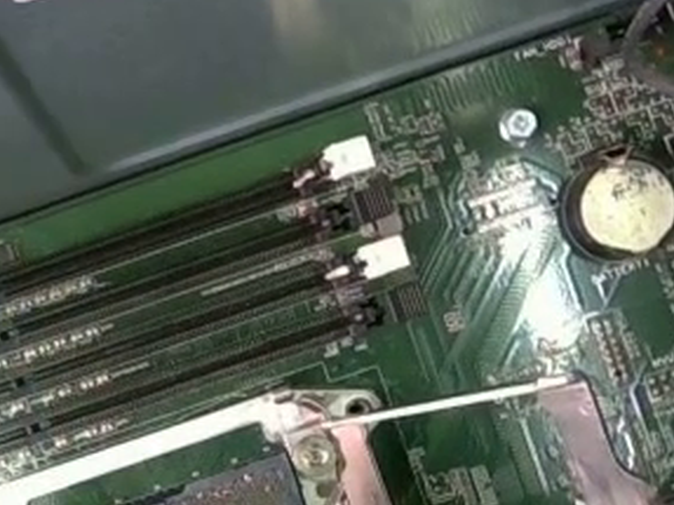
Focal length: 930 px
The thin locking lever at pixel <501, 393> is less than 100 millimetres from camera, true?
No.
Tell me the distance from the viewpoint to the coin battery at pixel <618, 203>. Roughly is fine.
About 206 millimetres.
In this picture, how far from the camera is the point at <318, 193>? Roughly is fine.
I'd estimate 196 millimetres.
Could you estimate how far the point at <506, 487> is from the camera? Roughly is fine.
About 202 millimetres.
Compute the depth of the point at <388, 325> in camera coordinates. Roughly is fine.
Around 202 millimetres.
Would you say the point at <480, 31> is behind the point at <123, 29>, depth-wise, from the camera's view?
Yes.
